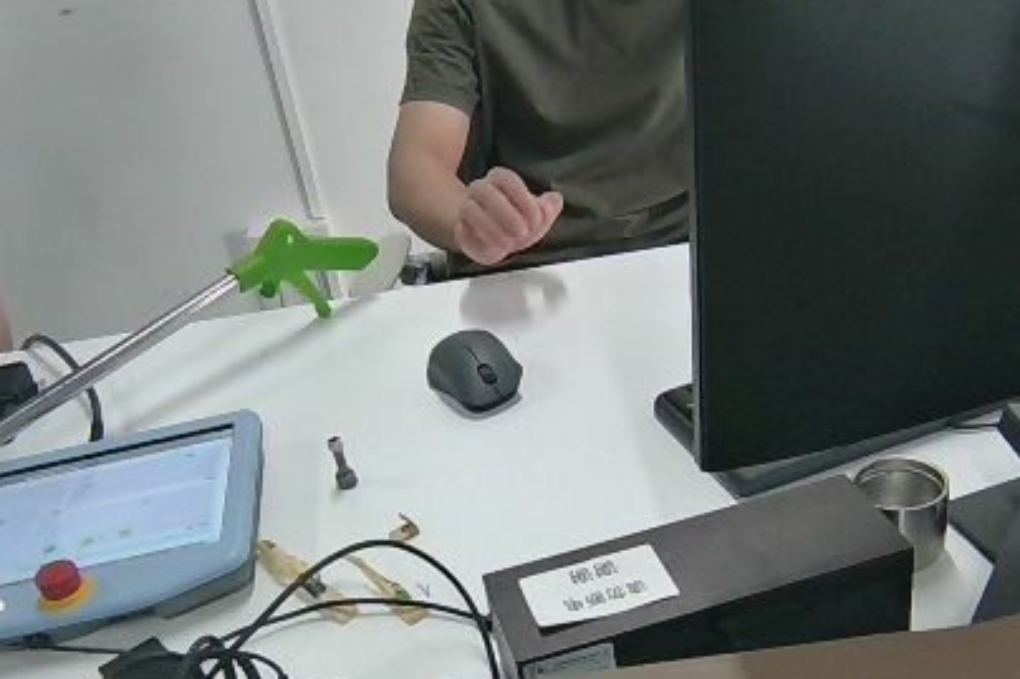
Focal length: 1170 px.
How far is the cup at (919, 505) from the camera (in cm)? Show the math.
Real size: about 6.1 cm
Opposite edges: (885, 457), (943, 539)
Size in pixels = sqrt((943 - 885)^2 + (539 - 457)^2) = 100 px
Distance from the camera = focal length * real size / size in pixels = 1170 * 6.1 / 100 = 71.4 cm
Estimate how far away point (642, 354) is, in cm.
99.2
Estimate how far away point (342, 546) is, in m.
0.841
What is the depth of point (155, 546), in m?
0.826
